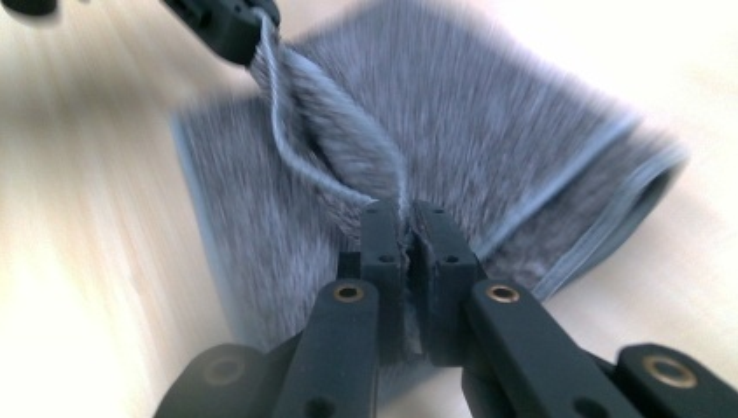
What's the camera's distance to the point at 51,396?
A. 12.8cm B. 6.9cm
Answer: A
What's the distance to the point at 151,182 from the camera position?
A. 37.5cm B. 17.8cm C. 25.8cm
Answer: B
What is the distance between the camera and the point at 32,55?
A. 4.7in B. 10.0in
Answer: B
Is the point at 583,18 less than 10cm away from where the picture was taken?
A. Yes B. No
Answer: B
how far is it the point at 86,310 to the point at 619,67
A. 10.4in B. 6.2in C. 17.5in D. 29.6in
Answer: A
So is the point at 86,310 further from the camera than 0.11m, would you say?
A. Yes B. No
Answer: A
